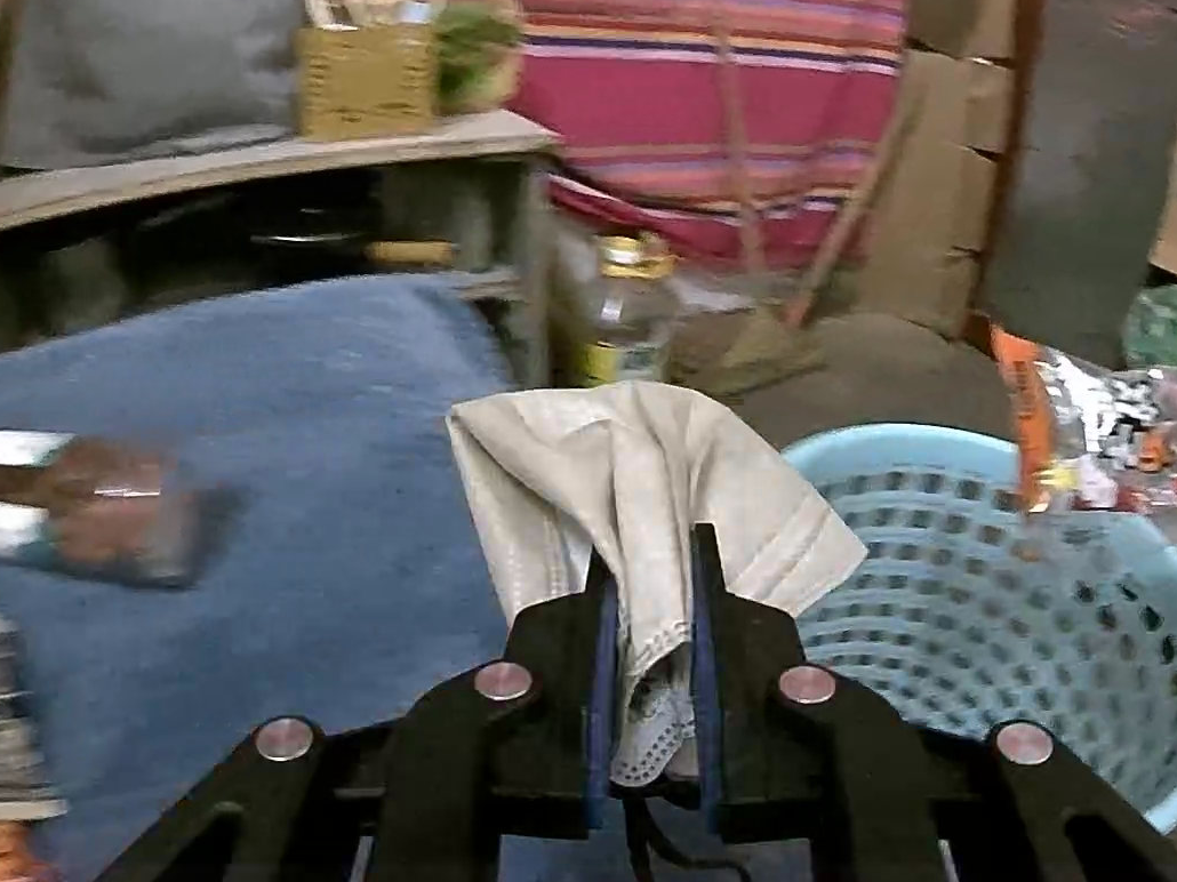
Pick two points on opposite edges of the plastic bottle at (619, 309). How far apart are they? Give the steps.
Physical span ~ 16.3 cm
Edges: (584, 304), (676, 318)
Span in the image = sqrt((676 - 584)**2 + (318 - 304)**2) = 93 px
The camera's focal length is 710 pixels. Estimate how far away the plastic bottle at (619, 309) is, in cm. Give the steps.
Depth = focal length * physical span / span in the image = 710 * 16.3 / 93 = 124.4 cm
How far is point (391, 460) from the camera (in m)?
0.297
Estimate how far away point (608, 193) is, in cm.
130.3
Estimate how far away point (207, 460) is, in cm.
28.2
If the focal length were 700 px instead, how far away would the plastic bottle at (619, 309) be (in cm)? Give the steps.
Depth = focal length * physical span / span in the image = 700 * 16.3 / 93 = 122.7 cm
